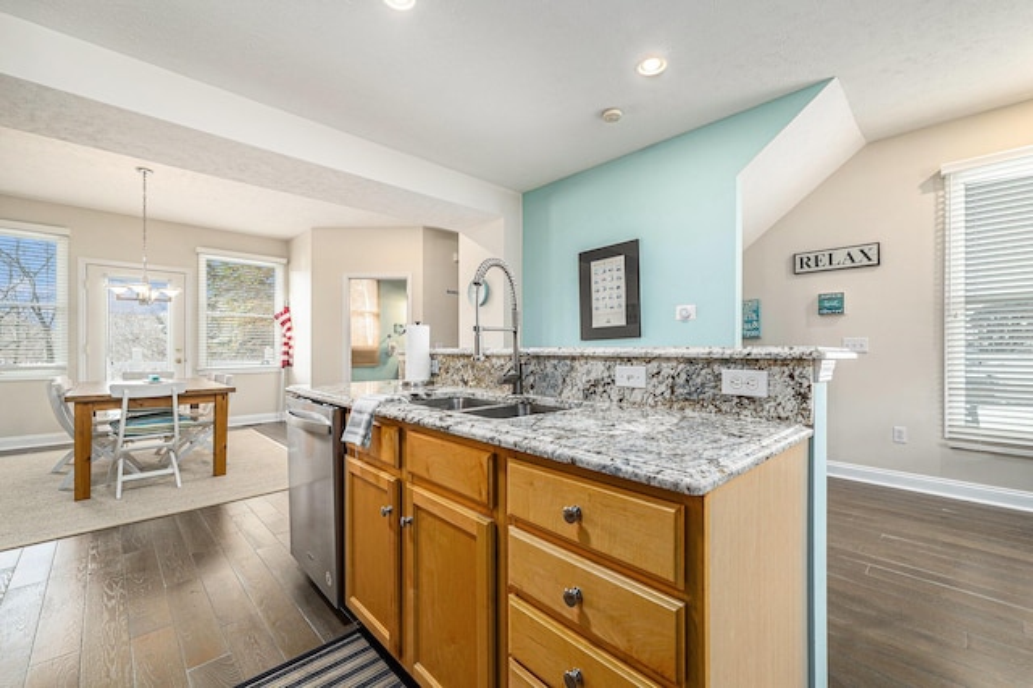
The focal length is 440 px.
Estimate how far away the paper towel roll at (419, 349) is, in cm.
236.7
